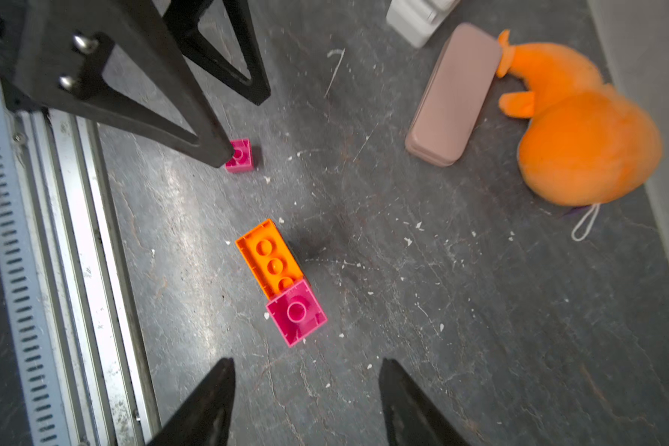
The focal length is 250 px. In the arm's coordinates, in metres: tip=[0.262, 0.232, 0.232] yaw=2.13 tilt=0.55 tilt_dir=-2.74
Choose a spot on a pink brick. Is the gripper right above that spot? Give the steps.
Pink brick: at (295, 310)
Spot straight below the gripper: (302, 314)
Gap right in the picture ≈ -0.004 m
Gap up in the picture ≈ 0.003 m
Picture right, in the arm's axes = (cos(yaw), sin(yaw)) = (cos(2.13), sin(2.13)) = (-0.531, 0.848)
Picture up, in the arm's axes = (-sin(yaw), cos(yaw)) = (-0.848, -0.531)
Move = gap right × picture right + gap up × picture up = -0.004 × (-0.531, 0.848) + 0.003 × (-0.848, -0.531) = (0.000, -0.005) m
Goal = tip + move = (0.262, 0.232) + (0.000, -0.005) = (0.262, 0.227) m
Length of the move = √(0.000² + (-0.005)²) = 0.005 m
Lined up (within 0.02 m)? 0.005 < 0.02, so yes
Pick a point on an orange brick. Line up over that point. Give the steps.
Orange brick: at (262, 247)
Spot straight below the gripper: (302, 314)
Gap right in the picture ≈ -0.029 m
Gap up in the picture ≈ 0.043 m
Picture right, in the arm's axes = (cos(yaw), sin(yaw)) = (cos(2.13), sin(2.13)) = (-0.531, 0.848)
Picture up, in the arm's axes = (-sin(yaw), cos(yaw)) = (-0.848, -0.531)
Move = gap right × picture right + gap up × picture up = -0.029 × (-0.531, 0.848) + 0.043 × (-0.848, -0.531) = (-0.021, -0.047) m
Goal = tip + move = (0.262, 0.232) + (-0.021, -0.047) = (0.241, 0.185) m
Length of the move = √((-0.021)² + (-0.047)²) = 0.051 m
Already lined up (within 0.02 m)? 0.051 ≥ 0.02, so no
